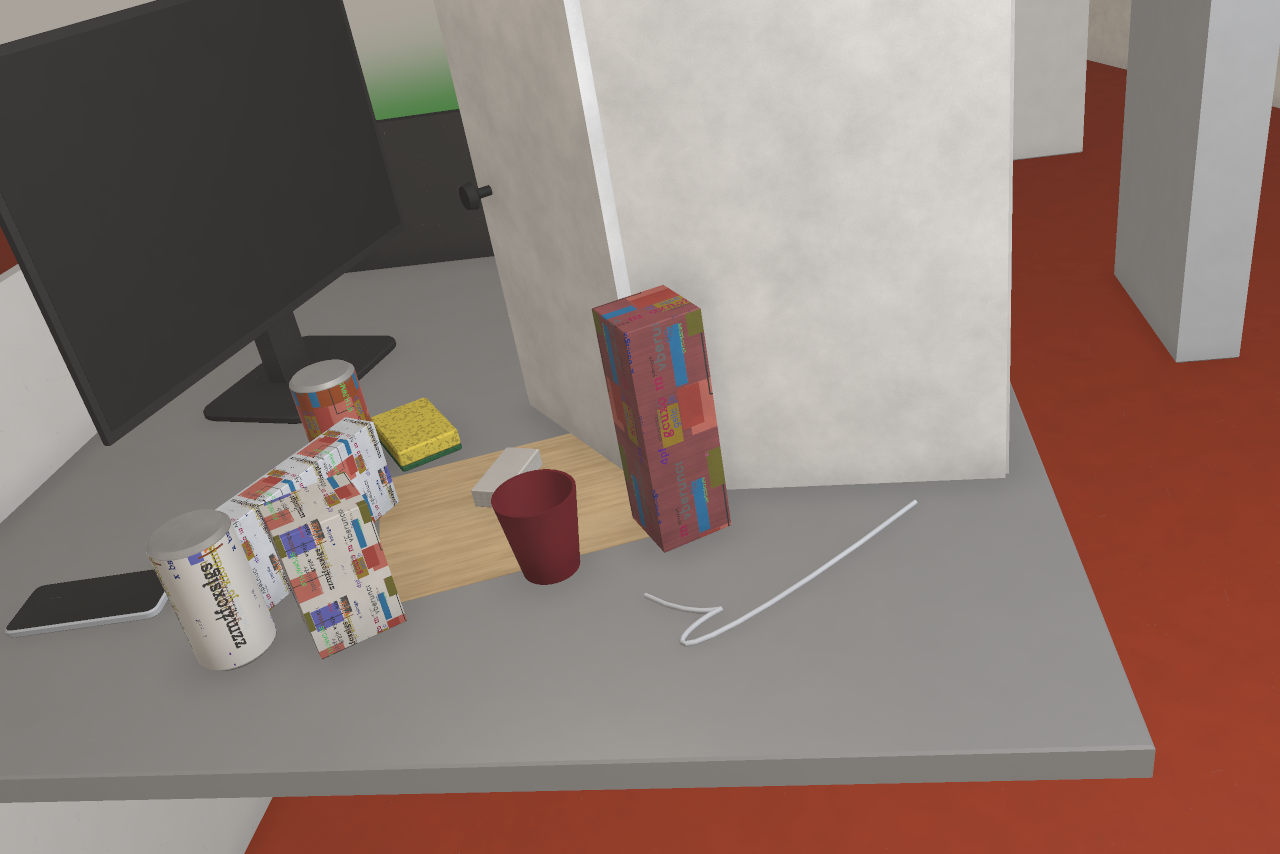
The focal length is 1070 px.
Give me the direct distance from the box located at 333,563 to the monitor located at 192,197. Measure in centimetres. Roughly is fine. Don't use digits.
fifty-five centimetres

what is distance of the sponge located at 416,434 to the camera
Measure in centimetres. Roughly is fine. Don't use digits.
one hundred fourteen centimetres

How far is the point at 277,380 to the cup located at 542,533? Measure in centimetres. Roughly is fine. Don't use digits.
sixty-two centimetres

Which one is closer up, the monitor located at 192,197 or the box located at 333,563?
the box

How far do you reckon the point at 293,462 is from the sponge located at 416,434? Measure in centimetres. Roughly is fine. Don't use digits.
eighteen centimetres

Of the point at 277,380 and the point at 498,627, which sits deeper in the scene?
the point at 277,380

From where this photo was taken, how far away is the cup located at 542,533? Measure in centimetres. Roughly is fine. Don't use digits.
eighty-eight centimetres

